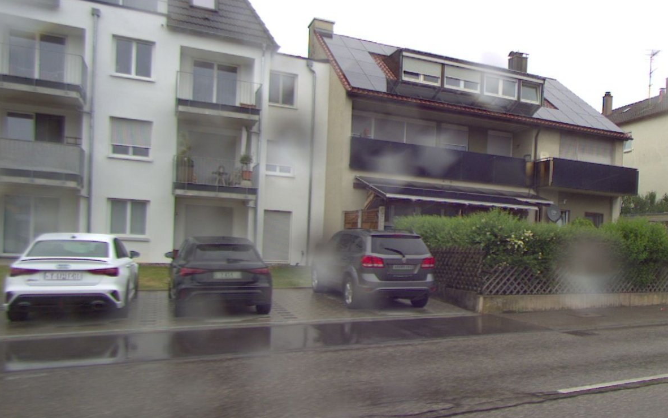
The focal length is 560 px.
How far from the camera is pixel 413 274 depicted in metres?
11.6

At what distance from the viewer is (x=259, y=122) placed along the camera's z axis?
23117 millimetres

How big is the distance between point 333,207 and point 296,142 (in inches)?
137

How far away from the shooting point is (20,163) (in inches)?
766

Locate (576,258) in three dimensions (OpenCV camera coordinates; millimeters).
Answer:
(5878, 1135, 12792)

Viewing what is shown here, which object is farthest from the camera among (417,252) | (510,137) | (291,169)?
(510,137)

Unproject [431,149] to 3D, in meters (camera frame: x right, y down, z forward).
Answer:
(4.12, -2.42, 23.29)

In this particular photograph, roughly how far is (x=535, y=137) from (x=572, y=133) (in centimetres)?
236

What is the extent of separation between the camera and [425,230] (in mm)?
15642

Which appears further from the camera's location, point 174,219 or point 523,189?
point 523,189

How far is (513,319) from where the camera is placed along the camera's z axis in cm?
1191

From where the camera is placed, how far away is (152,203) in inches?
864

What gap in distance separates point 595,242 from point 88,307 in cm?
1113

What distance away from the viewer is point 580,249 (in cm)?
1267

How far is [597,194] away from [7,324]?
24.8 meters

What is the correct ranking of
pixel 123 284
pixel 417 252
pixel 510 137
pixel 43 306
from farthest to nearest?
pixel 510 137 → pixel 417 252 → pixel 123 284 → pixel 43 306

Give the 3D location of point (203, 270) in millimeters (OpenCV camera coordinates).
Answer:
(-2266, 1069, 10299)

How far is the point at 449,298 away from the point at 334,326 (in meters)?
3.22

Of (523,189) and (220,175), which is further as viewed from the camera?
(523,189)

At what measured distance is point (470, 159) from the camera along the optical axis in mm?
23885

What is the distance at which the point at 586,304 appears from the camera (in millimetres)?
12650

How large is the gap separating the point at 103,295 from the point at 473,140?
19.6m

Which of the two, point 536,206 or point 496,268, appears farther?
point 536,206
